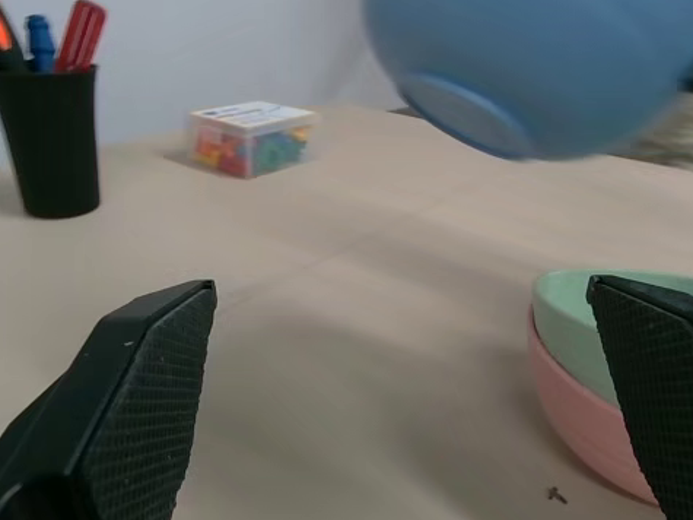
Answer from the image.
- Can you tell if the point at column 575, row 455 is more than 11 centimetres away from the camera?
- yes
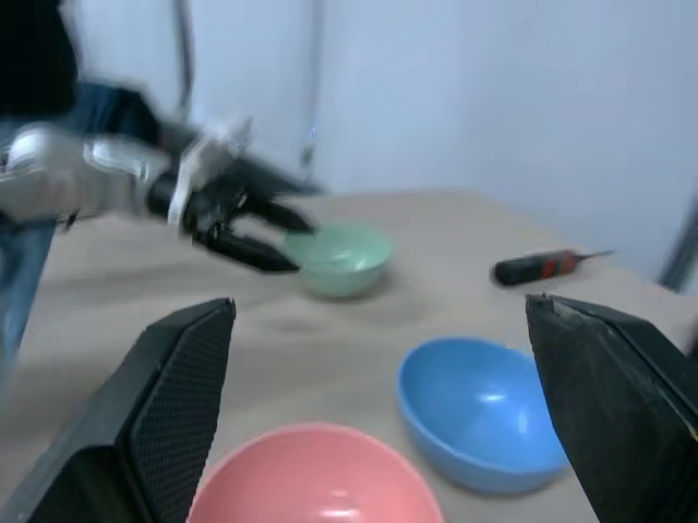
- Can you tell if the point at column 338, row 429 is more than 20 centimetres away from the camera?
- yes
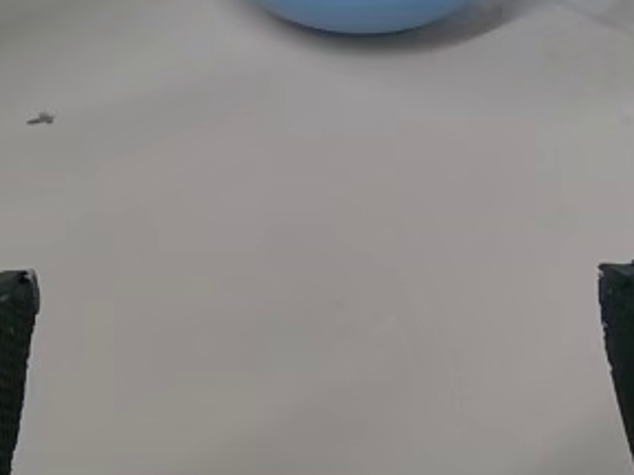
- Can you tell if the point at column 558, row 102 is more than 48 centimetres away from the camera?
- no
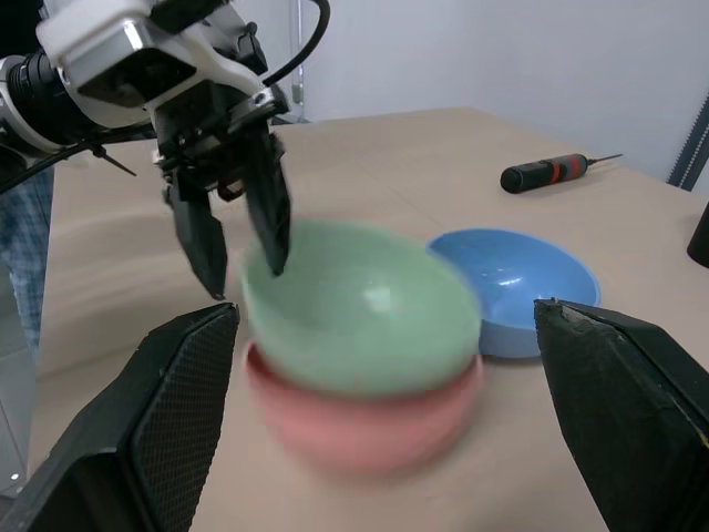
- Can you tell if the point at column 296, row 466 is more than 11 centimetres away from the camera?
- yes
